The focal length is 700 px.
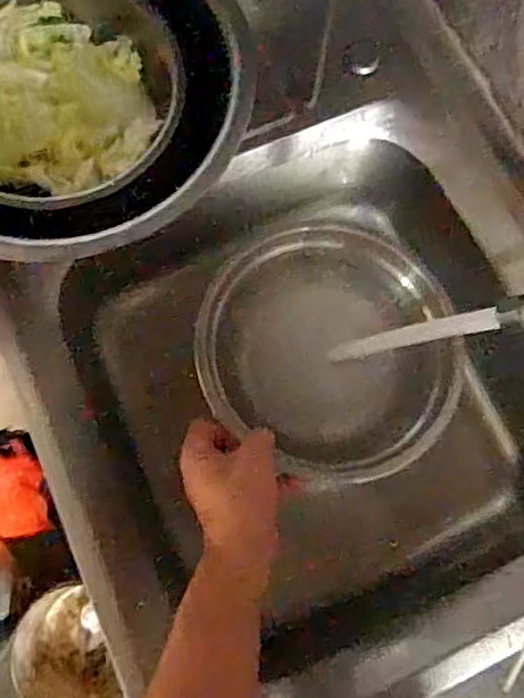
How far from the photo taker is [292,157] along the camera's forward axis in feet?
2.332

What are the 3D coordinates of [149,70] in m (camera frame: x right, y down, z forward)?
(-0.111, -0.277, 0.667)

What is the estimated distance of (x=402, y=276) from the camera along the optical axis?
2.150 feet

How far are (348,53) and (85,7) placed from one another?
0.890 ft

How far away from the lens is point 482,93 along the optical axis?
2.325 feet

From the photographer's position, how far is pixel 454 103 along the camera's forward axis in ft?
2.332

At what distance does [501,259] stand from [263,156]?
0.838 ft

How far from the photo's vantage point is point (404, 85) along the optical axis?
71.5cm

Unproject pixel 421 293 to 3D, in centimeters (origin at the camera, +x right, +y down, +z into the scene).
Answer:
(14.7, -5.4, 65.4)

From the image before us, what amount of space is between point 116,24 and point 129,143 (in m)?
0.133

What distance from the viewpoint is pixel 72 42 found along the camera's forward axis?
25.61 inches

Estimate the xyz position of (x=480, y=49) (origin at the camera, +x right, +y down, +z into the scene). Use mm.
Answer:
(219, -304, 689)

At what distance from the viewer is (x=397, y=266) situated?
654mm

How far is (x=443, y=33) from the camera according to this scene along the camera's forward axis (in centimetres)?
72.5
